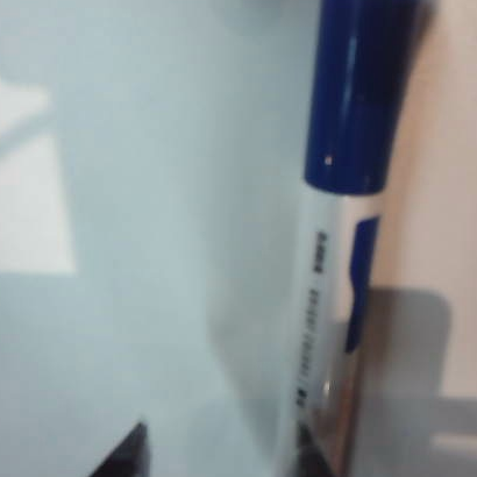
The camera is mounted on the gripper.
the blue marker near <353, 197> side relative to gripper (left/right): right
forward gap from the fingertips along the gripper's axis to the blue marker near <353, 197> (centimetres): 1.8
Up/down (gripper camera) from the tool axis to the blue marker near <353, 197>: up
